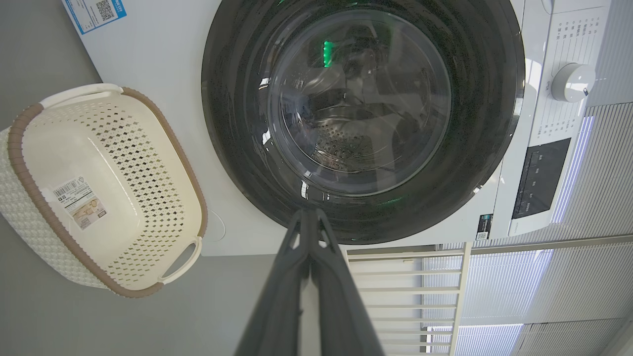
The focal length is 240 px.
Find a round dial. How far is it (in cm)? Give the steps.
Location: (572, 81)
Opposite edges: (569, 102), (575, 63)
Apparent span = √((575 − 569)² + (102 − 63)²) = 39 px
Real span ≈ 5.1 cm
Depth = focal length × real span ÷ apparent span = 240 × 5.1 ÷ 39 = 31.4 cm
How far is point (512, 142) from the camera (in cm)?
35.6
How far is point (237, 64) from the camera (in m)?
0.340
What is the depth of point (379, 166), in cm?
43.3
